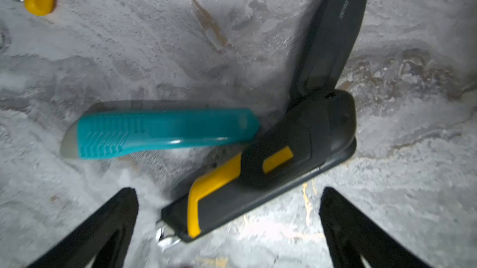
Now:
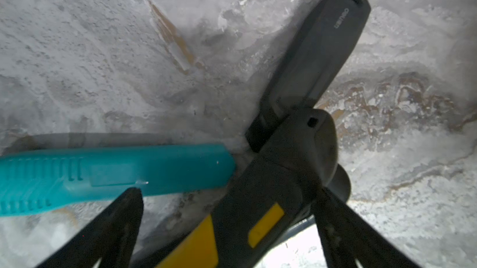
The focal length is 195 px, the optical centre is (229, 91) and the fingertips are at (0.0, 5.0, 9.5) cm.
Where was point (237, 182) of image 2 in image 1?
[262, 136]
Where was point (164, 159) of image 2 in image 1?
[204, 118]
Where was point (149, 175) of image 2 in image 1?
[193, 130]
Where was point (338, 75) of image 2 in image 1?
[349, 56]
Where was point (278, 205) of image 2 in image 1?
[289, 148]
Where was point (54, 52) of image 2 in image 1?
[118, 38]
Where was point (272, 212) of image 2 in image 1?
[283, 151]
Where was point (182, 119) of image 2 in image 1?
[217, 89]
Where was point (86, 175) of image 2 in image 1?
[147, 129]
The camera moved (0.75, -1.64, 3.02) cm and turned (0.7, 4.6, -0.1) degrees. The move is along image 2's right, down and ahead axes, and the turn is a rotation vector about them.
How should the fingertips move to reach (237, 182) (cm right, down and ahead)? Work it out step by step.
Match in image 1: (262, 136)
Lens distortion: small
Corrected for the turn = (262, 136) rotated by (-0.7, -4.6, 0.1) degrees = (246, 138)
Shift in y = 138 - 182 = -44 px
Pixels from centre = 138 - 91 = 47 px
Depth = (focal length * move down - pixels from centre * move ahead) / shift = (195 * (-1.64) - 47 * 3.02) / (-44) = (-319.8 - 141.94) / (-44) = -461.74 / (-44) = 10.5 cm
Right of the camera ~ 0.4 cm
Down from the camera ~ 4.6 cm
From the fingertips = (right, down, depth) - fingertips = (0.4, 4.6, 10.5) - (0.0, 5.0, 9.5) = (0.4, -0.4, 1.0) cm
Would closing now pinch that exact spot? maybe
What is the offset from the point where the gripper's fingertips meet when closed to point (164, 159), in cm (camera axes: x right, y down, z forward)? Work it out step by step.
Match in image 1: (204, 118)
Lens distortion: small
Corrected for the turn = (204, 118) rotated by (-0.7, -4.6, 0.1) degrees = (188, 121)
Shift in y = 121 - 159 = -38 px
Pixels from centre = 121 - 91 = 30 px
Depth = (focal length * move down - pixels from centre * move ahead) / shift = (195 * (-1.64) - 30 * 3.02) / (-38) = (-319.8 - 90.6) / (-38) = -410.4 / (-38) = 10.8 cm
Right of the camera ~ -3.6 cm
Down from the camera ~ 3.5 cm
From the fingertips = (right, down, depth) - fingertips = (-3.6, 3.5, 10.8) - (0.0, 5.0, 9.5) = (-3.6, -1.5, 1.3) cm
Would closing now pinch that exact spot? no
